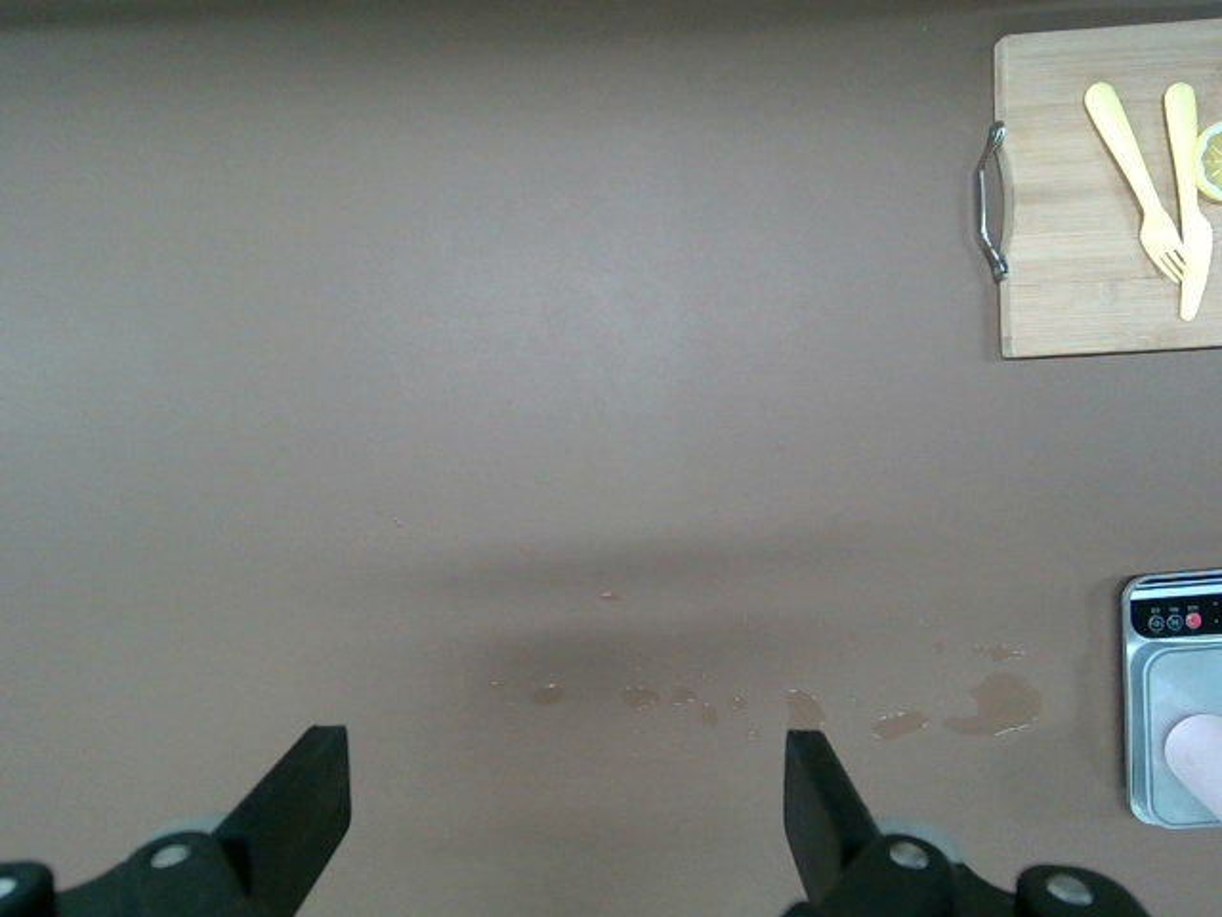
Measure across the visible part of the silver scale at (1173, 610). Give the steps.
Actual span ~ 19.7 cm
Edges: (1171, 574), (1171, 828)
Apparent span = 828 - 574 = 254 px
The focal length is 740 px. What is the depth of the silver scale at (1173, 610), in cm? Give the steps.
Depth = focal length * actual span / apparent span = 740 * 19.7 / 254 = 57.4 cm
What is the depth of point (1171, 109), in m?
0.554
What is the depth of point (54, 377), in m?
0.575
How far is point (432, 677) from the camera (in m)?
0.595
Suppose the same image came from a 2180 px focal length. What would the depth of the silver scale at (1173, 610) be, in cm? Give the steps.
Depth = focal length * actual span / apparent span = 2180 * 19.7 / 254 = 169.1 cm
